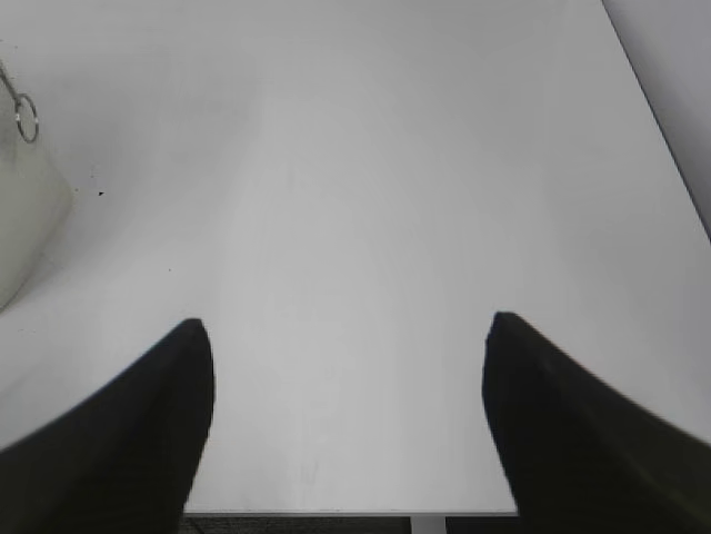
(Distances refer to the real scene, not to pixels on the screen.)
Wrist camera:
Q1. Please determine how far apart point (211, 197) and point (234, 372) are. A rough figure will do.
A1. Estimated: 14 centimeters.

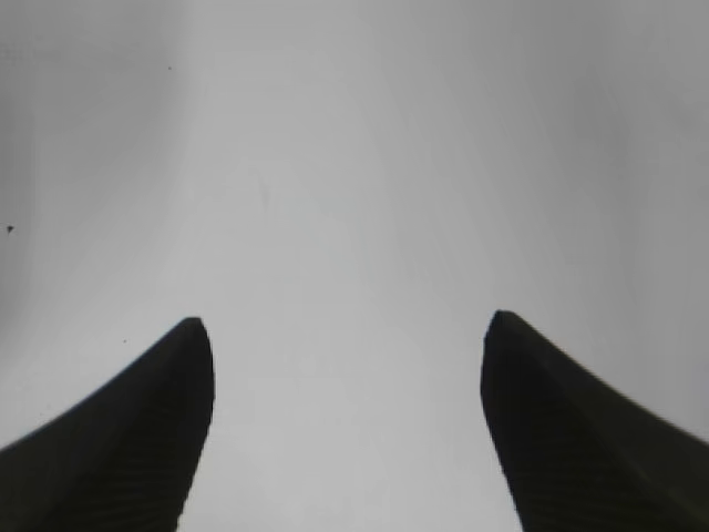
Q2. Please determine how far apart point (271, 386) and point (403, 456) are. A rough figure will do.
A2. Estimated: 8 centimeters.

